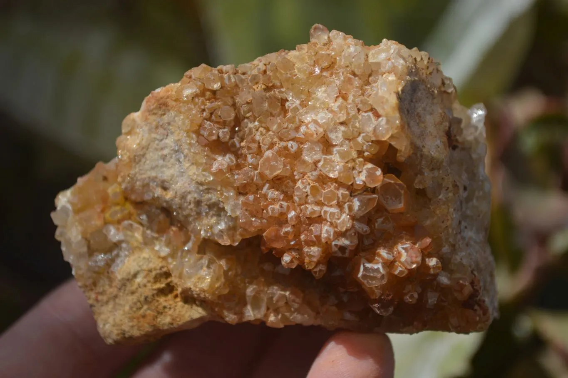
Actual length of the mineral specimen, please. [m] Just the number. 0.083
